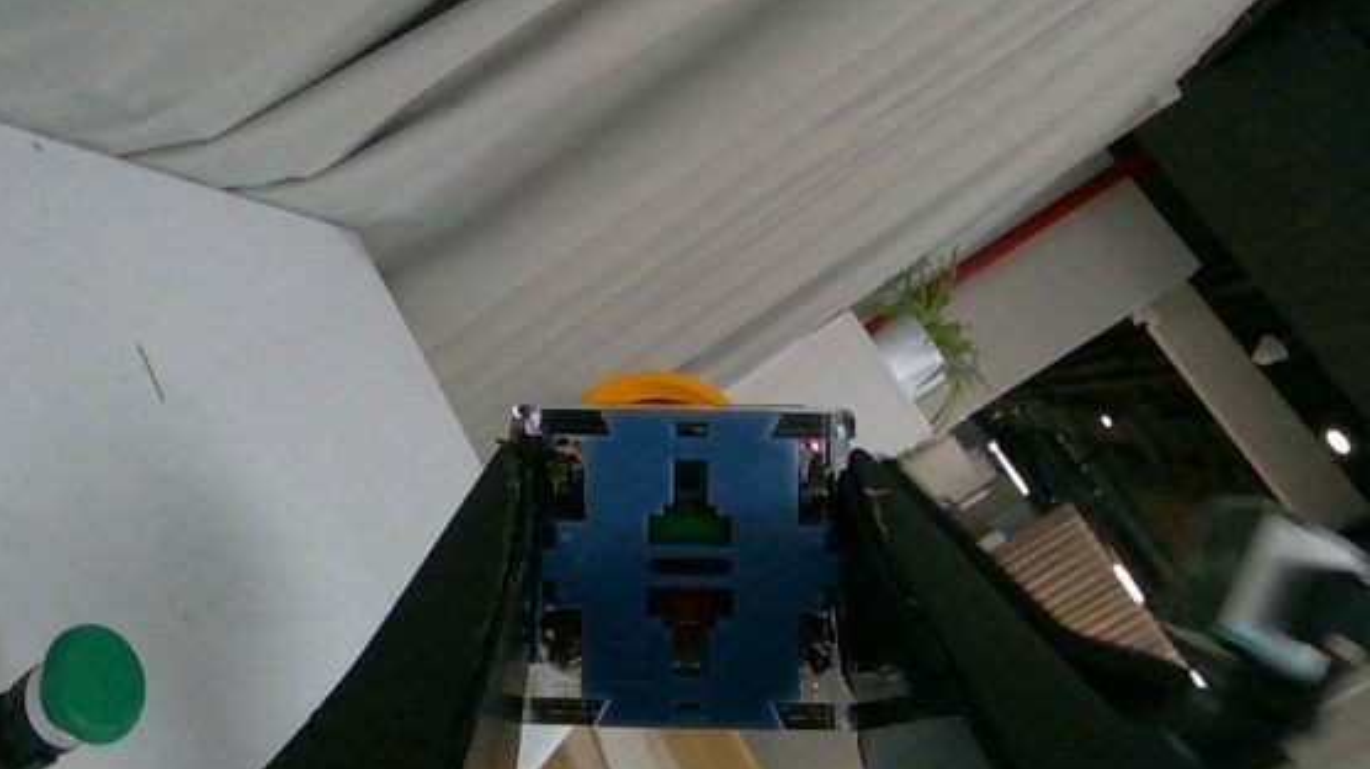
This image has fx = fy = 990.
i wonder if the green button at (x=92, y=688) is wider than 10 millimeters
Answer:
yes
